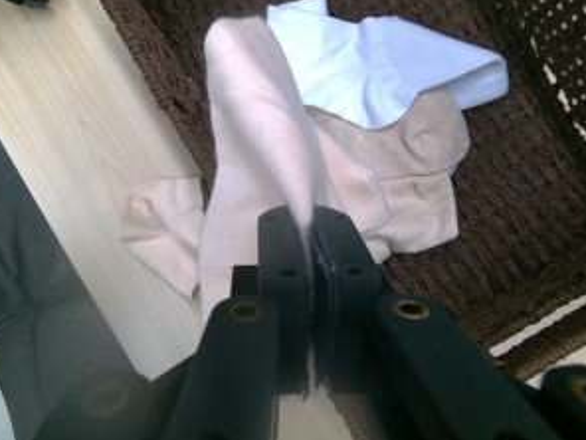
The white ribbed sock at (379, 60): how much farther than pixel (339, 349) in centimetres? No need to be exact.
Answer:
25
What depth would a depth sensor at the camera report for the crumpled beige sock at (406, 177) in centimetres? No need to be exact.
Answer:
33
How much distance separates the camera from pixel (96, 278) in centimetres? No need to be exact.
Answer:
36
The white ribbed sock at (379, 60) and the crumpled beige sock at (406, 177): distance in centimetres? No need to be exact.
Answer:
9
